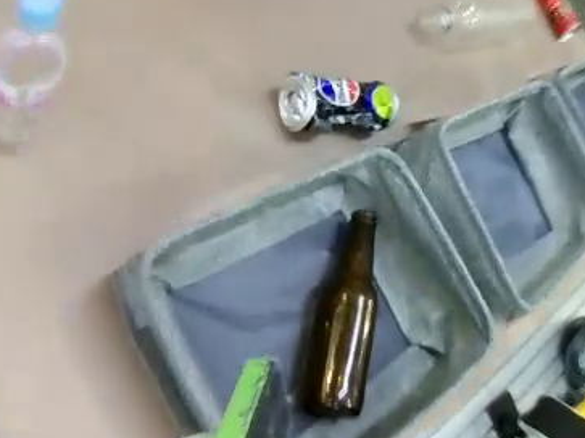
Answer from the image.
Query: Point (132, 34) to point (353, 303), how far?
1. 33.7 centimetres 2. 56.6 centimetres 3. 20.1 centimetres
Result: 1
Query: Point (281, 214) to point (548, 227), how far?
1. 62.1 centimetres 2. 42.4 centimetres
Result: 2
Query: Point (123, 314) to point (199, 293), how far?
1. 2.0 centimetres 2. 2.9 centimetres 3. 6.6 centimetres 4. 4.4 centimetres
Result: 3
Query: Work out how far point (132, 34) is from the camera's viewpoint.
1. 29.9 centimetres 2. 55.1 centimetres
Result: 2
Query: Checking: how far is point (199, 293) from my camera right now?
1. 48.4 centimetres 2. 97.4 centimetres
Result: 1
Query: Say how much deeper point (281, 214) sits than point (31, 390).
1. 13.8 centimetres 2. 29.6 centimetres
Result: 1
